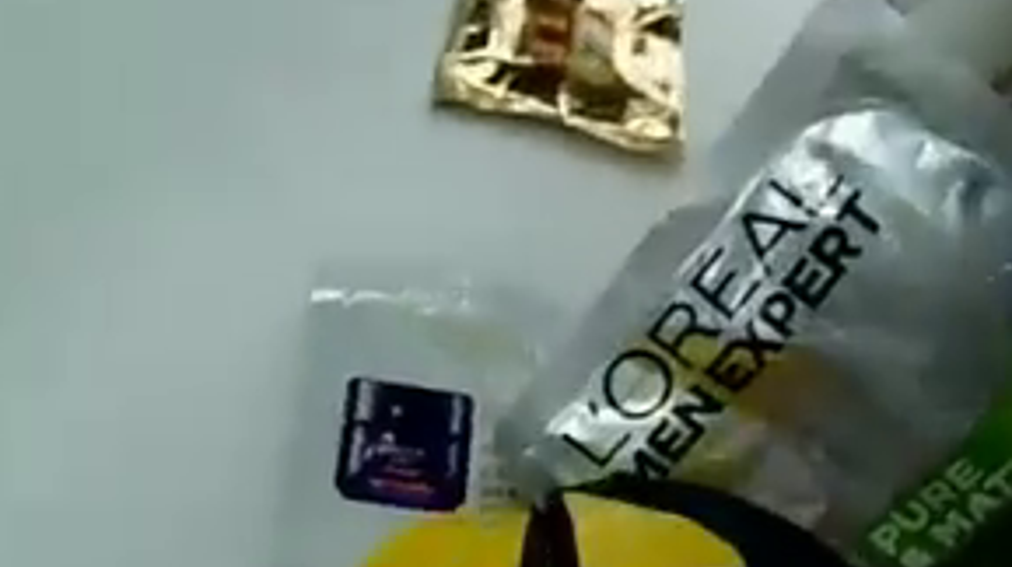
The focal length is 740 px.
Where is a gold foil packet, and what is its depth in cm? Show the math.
Pixel: (565, 43)
Edge pixels: (457, 18), (685, 74)
Span in the image = sqrt((685 - 457)^2 + (74 - 18)^2) = 235 px
True span ≈ 6.2 cm
Distance from the camera = focal length * true span / span in the image = 740 * 6.2 / 235 = 19.5 cm
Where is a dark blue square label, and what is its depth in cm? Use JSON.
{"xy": [407, 435], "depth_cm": 12.4}
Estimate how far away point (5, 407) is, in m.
0.103
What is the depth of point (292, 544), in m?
0.108
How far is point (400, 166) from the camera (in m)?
0.154
